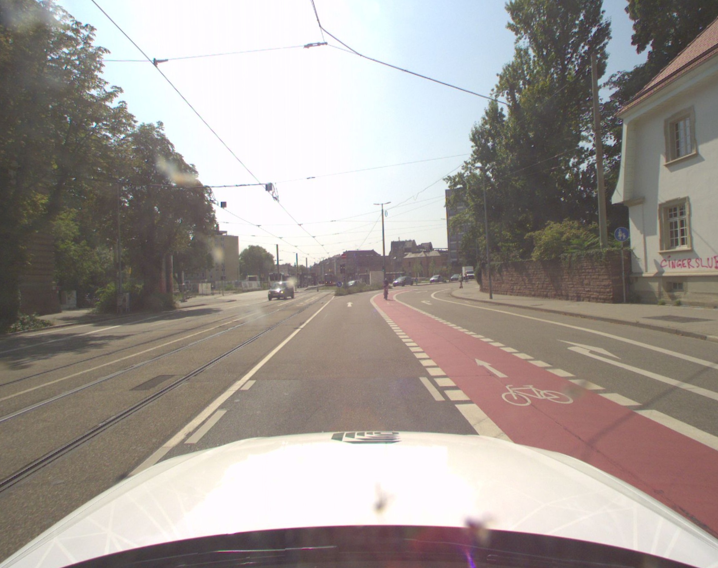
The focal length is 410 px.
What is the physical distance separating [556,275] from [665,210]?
24.3 feet

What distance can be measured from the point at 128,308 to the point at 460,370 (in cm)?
2423

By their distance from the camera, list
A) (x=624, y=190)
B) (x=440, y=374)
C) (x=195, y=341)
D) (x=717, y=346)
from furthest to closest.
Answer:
(x=624, y=190) > (x=195, y=341) > (x=717, y=346) > (x=440, y=374)

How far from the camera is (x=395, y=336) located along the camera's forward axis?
11.0m

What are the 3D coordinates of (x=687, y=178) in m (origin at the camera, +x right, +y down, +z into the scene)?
(11.71, -3.70, 14.61)

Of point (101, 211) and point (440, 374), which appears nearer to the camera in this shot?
point (440, 374)

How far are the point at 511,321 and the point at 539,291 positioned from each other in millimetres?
12196

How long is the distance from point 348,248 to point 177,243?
62.2 feet

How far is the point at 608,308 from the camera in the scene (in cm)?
1594

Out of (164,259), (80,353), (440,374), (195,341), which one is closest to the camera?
(440,374)

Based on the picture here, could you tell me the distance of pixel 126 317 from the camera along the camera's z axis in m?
23.6

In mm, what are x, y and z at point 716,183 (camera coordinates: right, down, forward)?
(11749, -3262, 13462)

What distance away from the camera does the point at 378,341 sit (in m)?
10.1

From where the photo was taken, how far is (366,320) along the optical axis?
620 inches

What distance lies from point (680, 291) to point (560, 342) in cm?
968

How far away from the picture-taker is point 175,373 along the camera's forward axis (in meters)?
7.15

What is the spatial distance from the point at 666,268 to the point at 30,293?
32840mm

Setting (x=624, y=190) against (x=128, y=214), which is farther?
(x=128, y=214)

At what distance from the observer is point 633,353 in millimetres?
7760

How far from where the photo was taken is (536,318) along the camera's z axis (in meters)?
15.2

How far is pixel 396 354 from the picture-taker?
8.27m

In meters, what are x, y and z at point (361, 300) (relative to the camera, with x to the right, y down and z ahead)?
(0.16, 1.27, 32.20)

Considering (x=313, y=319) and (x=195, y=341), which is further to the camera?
(x=313, y=319)
